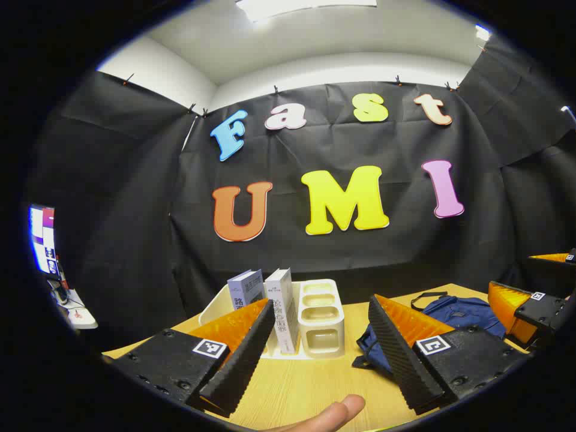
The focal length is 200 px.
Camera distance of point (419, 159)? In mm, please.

667 mm

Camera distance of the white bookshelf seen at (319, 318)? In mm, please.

357 mm

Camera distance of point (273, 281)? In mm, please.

362 mm

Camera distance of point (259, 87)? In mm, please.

1102 mm

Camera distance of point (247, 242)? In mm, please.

805 mm

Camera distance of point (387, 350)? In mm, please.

74 mm

